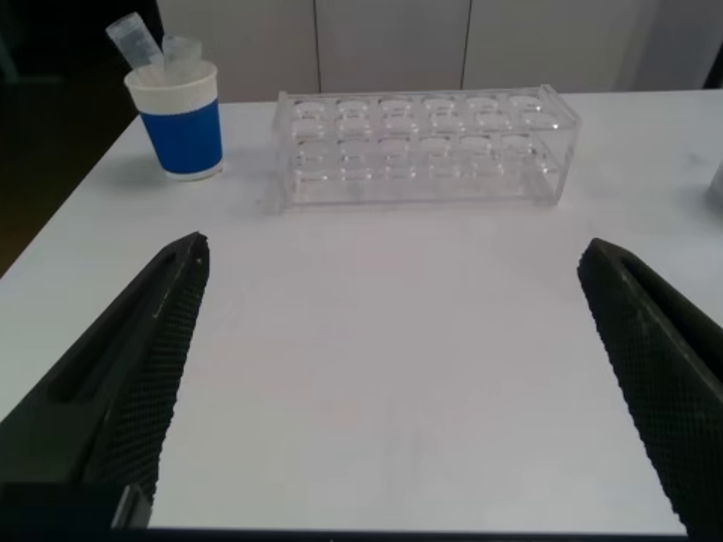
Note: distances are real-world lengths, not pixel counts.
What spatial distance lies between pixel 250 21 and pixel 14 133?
6.065ft

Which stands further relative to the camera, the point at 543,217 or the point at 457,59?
the point at 457,59

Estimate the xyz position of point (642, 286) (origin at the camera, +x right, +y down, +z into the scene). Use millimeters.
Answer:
(57, 3, 100)

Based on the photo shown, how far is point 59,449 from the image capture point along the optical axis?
6.6 centimetres

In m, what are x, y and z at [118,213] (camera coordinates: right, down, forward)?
(-0.212, -0.050, 0.417)

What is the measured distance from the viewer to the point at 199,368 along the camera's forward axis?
0.953 ft

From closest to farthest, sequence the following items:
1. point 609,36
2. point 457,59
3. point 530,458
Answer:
point 530,458
point 609,36
point 457,59

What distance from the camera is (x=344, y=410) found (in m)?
0.27

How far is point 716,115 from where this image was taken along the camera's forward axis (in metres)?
0.55

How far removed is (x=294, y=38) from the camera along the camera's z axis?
124.8 centimetres

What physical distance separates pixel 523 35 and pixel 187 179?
1.04 meters

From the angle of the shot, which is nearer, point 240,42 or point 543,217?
point 543,217

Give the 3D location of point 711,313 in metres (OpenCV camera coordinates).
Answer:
(0.228, 0.028, 0.321)

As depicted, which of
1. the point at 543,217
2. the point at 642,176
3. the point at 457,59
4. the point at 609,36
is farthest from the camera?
the point at 457,59

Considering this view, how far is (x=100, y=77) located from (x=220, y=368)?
3.19m

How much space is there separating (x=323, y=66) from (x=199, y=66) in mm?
1008

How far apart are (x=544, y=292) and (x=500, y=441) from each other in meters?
0.12

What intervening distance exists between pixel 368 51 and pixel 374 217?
1.05 meters

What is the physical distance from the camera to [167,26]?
1.03 metres

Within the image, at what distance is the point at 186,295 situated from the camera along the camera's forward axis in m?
0.10

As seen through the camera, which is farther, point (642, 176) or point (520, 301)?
point (642, 176)

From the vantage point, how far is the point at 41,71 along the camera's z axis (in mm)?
2936

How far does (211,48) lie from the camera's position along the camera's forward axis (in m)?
1.12
